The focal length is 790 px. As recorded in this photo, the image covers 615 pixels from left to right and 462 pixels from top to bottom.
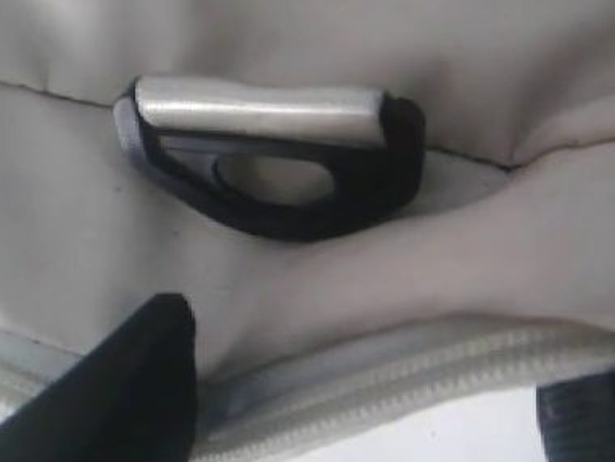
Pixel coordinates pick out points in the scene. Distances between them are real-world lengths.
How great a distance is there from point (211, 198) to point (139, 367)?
0.057m

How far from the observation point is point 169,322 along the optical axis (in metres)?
0.108

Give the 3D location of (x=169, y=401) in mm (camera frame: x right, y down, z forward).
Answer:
(-18, 22, 108)

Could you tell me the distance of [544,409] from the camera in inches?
4.68

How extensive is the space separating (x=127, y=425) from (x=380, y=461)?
20.6cm

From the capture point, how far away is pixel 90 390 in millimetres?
92

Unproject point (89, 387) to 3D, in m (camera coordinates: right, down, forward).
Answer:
(-0.024, 0.017, 0.093)

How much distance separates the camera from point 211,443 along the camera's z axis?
114 millimetres

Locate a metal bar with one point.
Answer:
[269, 110]

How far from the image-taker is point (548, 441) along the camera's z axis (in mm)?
118

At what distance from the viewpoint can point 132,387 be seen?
9.5 centimetres

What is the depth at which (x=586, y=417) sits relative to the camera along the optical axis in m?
0.101

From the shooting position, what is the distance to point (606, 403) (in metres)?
0.094
